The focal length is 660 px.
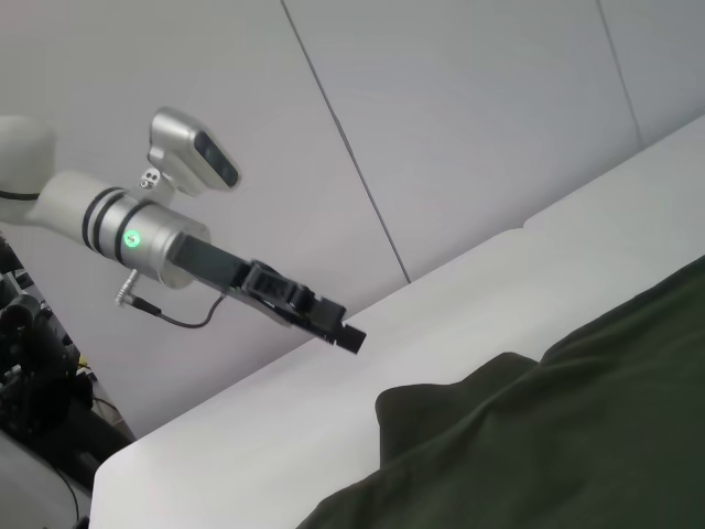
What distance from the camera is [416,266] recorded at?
89.7cm

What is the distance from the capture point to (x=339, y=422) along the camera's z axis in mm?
625

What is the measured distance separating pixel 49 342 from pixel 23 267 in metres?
0.75

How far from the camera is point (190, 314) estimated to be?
82.3 centimetres

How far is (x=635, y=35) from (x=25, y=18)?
0.75 m

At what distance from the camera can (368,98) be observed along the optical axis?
82.8cm

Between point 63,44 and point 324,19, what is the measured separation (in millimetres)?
288

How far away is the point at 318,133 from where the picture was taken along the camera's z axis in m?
0.82

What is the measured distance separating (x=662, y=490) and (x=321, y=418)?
338mm

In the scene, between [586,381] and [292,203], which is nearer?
[586,381]

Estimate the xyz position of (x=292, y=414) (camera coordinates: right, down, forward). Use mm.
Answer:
(-68, 151, 685)

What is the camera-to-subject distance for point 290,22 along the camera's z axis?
2.558 feet

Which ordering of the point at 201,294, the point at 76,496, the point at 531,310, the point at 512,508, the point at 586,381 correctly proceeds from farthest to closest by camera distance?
the point at 76,496 → the point at 201,294 → the point at 531,310 → the point at 586,381 → the point at 512,508

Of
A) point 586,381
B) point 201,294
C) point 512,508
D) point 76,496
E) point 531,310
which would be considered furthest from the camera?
point 76,496

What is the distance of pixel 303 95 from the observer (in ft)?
2.63

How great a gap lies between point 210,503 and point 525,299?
0.36 metres

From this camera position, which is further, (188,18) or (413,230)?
(413,230)

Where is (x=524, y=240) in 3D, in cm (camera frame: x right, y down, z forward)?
(20.6, -3.3, 82.9)

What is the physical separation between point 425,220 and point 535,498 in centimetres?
50.8

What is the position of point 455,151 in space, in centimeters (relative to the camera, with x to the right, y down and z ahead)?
(12.7, -15.2, 87.6)

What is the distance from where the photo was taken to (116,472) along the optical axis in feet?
2.43

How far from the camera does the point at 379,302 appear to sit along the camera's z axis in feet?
2.83

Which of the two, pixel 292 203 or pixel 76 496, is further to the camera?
pixel 76 496
